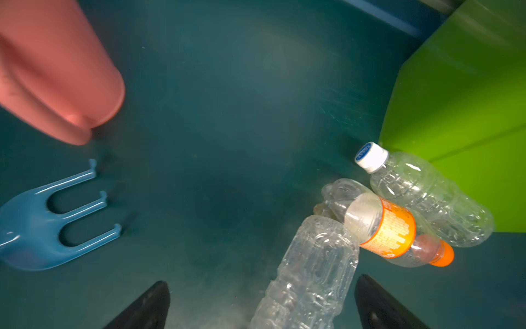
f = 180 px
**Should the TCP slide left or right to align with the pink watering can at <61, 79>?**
left

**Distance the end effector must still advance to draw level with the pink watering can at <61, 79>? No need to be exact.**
10 centimetres

